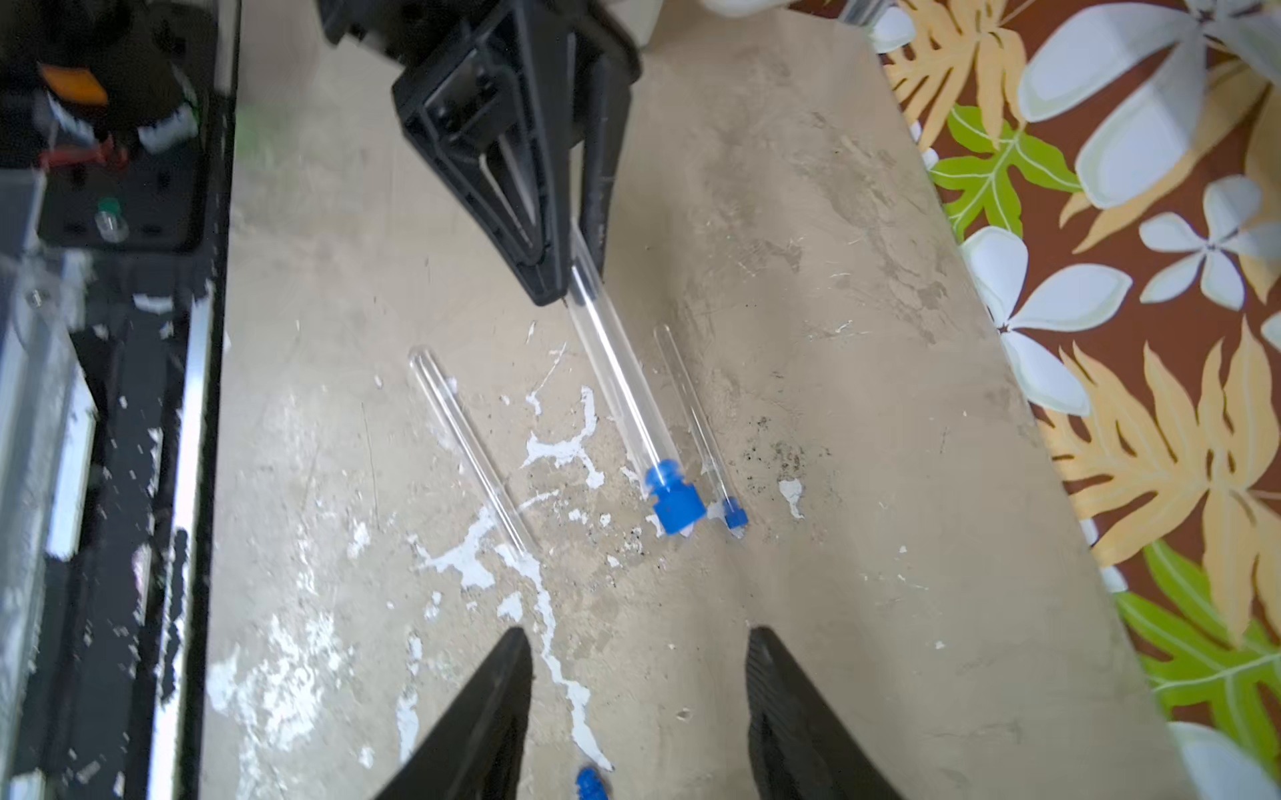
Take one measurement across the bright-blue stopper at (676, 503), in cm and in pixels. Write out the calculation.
Actual size ≈ 2.1 cm
Edge pixels: (655, 465), (689, 526)
Size in the image = √((689 − 655)² + (526 − 465)²) = 70 px
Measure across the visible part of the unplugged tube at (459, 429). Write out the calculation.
Actual size ≈ 15.1 cm
Edge pixels: (415, 350), (527, 553)
Size in the image = √((527 − 415)² + (553 − 350)²) = 232 px
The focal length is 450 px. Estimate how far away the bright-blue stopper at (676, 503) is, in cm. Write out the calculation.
Depth = focal length × actual size / size in the image = 450 × 2.1 / 70 = 13.5 cm
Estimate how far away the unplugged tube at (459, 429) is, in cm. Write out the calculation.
Depth = focal length × actual size / size in the image = 450 × 15.1 / 232 = 29.3 cm
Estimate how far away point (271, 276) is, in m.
0.301
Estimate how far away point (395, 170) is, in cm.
35.1
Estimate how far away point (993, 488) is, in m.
0.433
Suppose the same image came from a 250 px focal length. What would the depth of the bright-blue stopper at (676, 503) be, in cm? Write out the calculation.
Depth = focal length × actual size / size in the image = 250 × 2.1 / 70 = 7.5 cm
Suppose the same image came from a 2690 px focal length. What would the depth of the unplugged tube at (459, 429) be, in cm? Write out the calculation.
Depth = focal length × actual size / size in the image = 2690 × 15.1 / 232 = 175.1 cm
